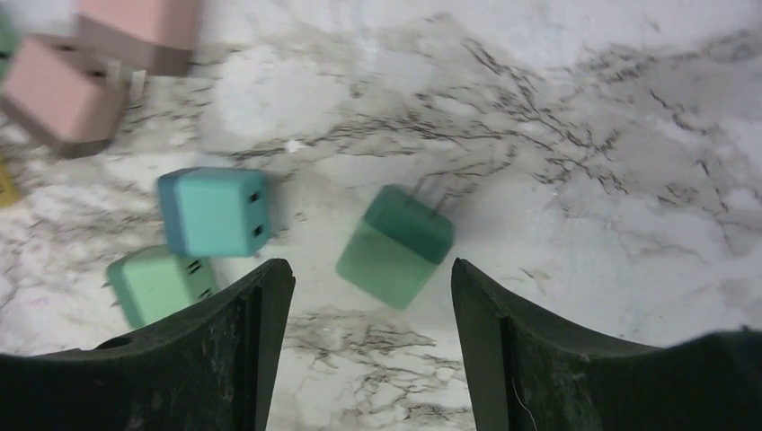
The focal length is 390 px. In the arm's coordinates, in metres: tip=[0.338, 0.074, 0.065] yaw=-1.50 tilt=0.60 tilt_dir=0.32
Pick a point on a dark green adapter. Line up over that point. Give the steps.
Dark green adapter: at (395, 244)
Where the gripper would land: (382, 242)
Error right in the picture: about 0.006 m
Error up in the picture: about 0.000 m
Picture right, in the arm's axes = (cos(yaw), sin(yaw)) = (cos(-1.50), sin(-1.50)) = (0.071, -0.997)
Picture up, in the arm's axes = (-sin(yaw), cos(yaw)) = (0.997, 0.071)
Move = error right * picture right + error up * picture up = 0.006 * (0.071, -0.997) + 0.000 * (0.997, 0.071) = (0.000, -0.006) m
New position = tip + move = (0.338, 0.074) + (0.000, -0.006) = (0.338, 0.068) m
Length of the move = sqrt(0.000^2 + (-0.006)^2) = 0.006 m
Lined up before moving (within 0.02 m)? 0.006 < 0.02, so yes
